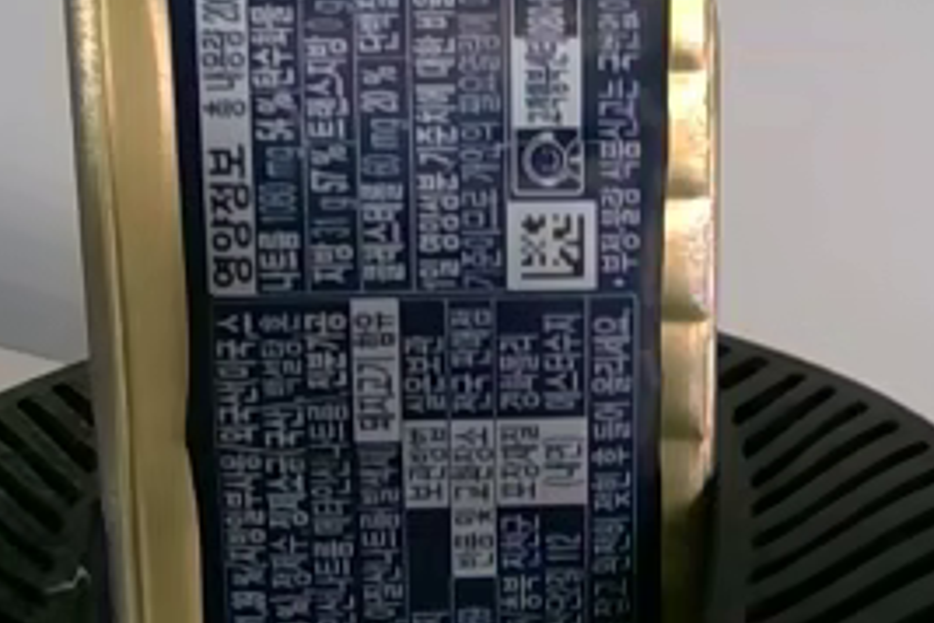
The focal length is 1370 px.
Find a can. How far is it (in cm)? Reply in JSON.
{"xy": [393, 54], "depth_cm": 9.9}
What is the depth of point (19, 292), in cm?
56.6
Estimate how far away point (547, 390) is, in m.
0.10
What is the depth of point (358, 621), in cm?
10.7
